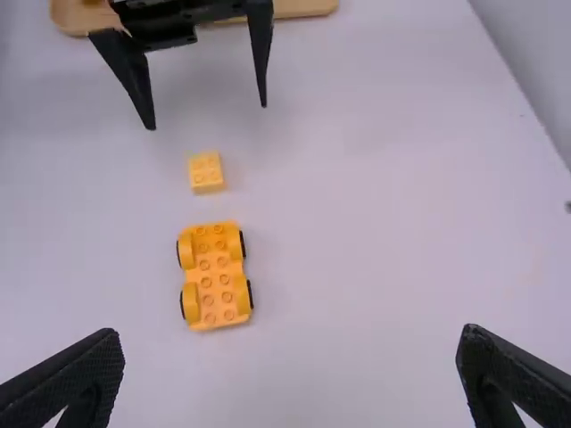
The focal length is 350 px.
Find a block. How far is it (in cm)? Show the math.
Location: (205, 165)
Edge pixels: (202, 153), (209, 192)
Apparent span = √((209 − 202)² + (192 − 153)²) = 40 px
True span ≈ 4.1 cm
Distance = focal length × true span ÷ apparent span = 350 × 4.1 ÷ 40 = 35.9 cm
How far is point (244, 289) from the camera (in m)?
0.30
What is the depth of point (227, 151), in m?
0.39
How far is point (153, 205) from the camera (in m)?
0.36
